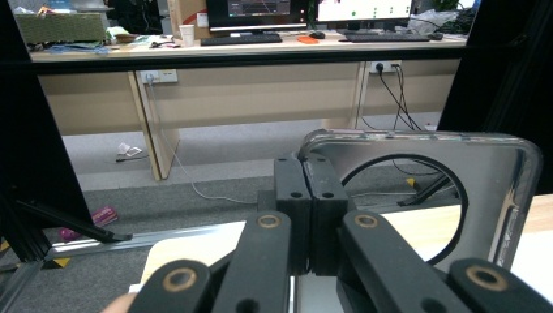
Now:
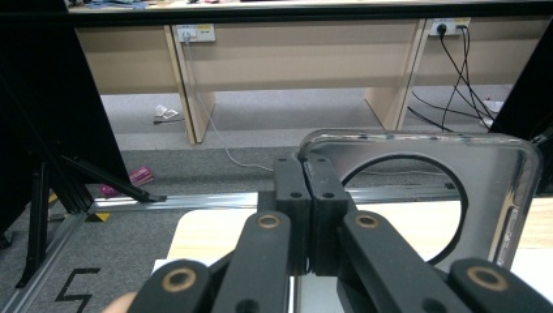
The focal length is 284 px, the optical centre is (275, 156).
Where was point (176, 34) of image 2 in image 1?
[139, 76]
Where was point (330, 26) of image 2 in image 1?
[284, 66]
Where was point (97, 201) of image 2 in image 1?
[55, 246]
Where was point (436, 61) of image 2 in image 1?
[378, 94]
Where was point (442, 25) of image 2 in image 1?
[380, 64]
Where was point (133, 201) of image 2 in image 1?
[96, 243]
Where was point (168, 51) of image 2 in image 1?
[131, 92]
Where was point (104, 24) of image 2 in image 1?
[69, 70]
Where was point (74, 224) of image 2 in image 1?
[29, 274]
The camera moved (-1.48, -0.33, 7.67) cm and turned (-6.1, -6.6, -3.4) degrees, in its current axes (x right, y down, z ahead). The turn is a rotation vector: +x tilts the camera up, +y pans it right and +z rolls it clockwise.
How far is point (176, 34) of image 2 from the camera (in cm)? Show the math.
In image 1: (139, 76)
Lens distortion: small
With the camera's turn undone = (139, 76) rotated by (6.1, 6.6, 3.4) degrees = (179, 40)
Disparity in y = 40 − 34 = 6 px, too small to triangulate
Depth ≈ 135.1 cm
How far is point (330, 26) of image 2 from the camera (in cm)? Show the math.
In image 1: (284, 66)
Lens distortion: small
With the camera's turn undone = (284, 66) rotated by (6.1, 6.6, 3.4) degrees = (325, 32)
Disparity in y = 32 − 26 = 6 px, too small to triangulate
Depth ≈ 136.2 cm
